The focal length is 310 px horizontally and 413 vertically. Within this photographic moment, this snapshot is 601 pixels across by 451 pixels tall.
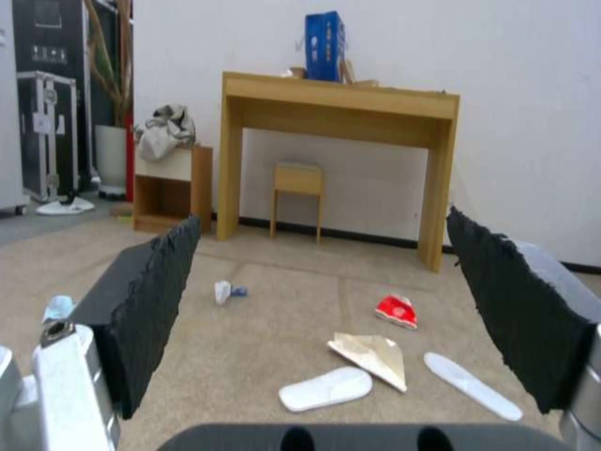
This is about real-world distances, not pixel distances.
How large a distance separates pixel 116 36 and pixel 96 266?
7.786 ft

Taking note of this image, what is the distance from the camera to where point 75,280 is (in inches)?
48.61

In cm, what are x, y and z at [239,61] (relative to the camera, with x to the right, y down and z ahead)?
(-46.5, -91.6, 224.5)

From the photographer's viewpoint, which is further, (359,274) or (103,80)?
(103,80)

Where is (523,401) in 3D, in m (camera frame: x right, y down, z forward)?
(0.622, 0.371, 0.853)

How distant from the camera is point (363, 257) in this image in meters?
1.943

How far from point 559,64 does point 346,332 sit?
2.074 meters

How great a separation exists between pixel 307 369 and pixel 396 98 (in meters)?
1.350

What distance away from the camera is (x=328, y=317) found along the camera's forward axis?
1191 mm

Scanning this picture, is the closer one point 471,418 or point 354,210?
point 471,418

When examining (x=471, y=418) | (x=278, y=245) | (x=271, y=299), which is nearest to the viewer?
(x=471, y=418)

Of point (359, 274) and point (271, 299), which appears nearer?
point (271, 299)

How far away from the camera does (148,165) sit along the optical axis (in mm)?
1851

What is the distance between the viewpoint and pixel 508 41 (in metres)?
2.009

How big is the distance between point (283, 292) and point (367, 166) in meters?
1.183

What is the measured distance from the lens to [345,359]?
0.948m

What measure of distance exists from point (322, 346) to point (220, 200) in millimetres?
1170

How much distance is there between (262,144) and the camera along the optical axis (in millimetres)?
2306

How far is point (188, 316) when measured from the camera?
1084 mm

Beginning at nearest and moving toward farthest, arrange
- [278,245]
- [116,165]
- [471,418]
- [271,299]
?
[471,418]
[271,299]
[278,245]
[116,165]

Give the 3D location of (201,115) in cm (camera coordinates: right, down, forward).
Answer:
(-77.3, -63.8, 233.5)

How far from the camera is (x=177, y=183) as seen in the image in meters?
2.148

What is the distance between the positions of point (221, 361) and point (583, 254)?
8.242ft
